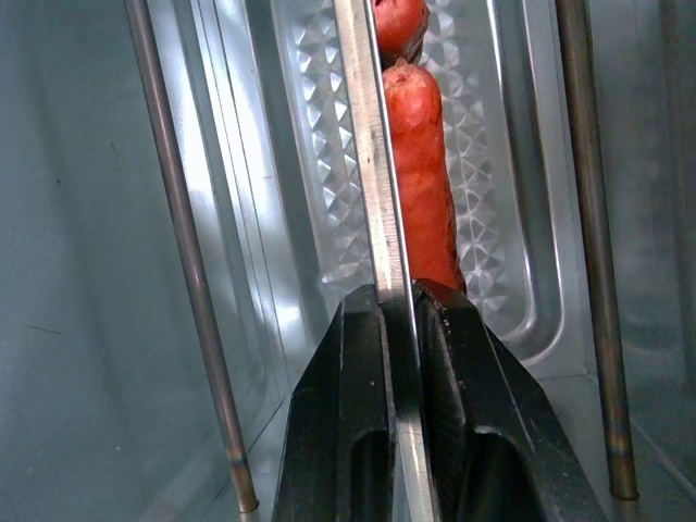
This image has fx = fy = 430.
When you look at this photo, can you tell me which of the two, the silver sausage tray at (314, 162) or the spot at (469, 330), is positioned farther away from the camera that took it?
the silver sausage tray at (314, 162)
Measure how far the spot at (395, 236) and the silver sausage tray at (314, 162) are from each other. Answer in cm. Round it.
15 cm
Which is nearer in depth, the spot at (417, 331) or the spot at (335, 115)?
the spot at (417, 331)
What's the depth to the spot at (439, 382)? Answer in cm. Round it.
7 cm
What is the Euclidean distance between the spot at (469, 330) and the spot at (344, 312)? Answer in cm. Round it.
2 cm
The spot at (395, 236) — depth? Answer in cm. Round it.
8 cm
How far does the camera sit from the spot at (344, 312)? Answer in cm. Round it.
8 cm
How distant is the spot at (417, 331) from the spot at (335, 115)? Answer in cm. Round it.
16 cm
